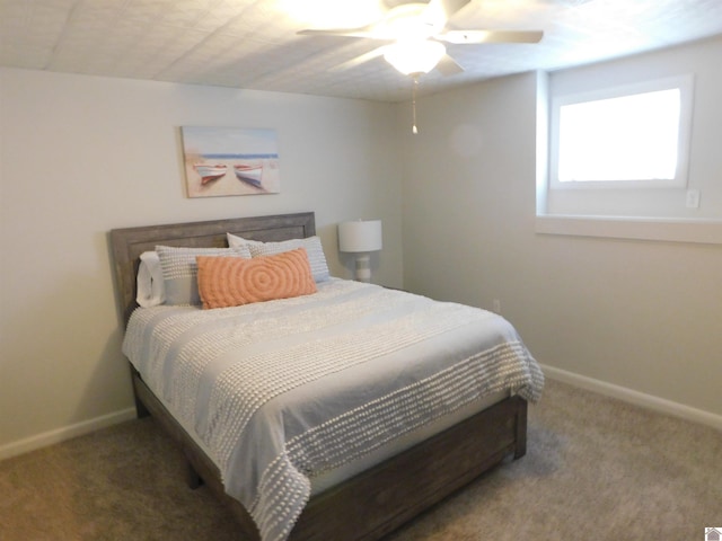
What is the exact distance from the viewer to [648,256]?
276 cm

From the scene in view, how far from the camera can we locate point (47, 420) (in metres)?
2.77

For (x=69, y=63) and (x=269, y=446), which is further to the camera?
(x=69, y=63)

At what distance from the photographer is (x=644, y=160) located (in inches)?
113

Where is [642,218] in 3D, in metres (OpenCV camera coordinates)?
(1.74, -0.32, 2.83)

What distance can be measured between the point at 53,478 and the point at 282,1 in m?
2.60

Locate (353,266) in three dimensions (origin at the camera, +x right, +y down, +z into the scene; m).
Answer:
(-0.07, -0.04, 4.07)

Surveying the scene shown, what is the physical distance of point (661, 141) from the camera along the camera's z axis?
9.14ft

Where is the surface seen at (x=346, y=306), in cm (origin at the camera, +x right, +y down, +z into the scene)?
(-8, 20, 260)

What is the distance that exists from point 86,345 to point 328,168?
85.3 inches

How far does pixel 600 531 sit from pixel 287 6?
2466mm

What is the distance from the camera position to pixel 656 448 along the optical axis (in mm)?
2428

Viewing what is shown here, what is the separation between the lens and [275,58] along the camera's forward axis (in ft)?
8.24

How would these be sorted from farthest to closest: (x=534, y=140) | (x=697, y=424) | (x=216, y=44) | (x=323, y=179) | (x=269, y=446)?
(x=323, y=179)
(x=534, y=140)
(x=697, y=424)
(x=216, y=44)
(x=269, y=446)

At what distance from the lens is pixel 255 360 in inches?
71.6

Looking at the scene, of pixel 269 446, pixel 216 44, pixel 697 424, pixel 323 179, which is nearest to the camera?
pixel 269 446

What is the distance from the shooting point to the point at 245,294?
107 inches

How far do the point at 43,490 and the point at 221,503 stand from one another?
1083 mm

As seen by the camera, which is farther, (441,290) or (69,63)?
(441,290)

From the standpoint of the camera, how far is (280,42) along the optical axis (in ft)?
7.33

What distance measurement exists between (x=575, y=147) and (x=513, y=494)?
233 centimetres

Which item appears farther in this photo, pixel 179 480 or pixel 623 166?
pixel 623 166

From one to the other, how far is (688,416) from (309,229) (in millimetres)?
2788
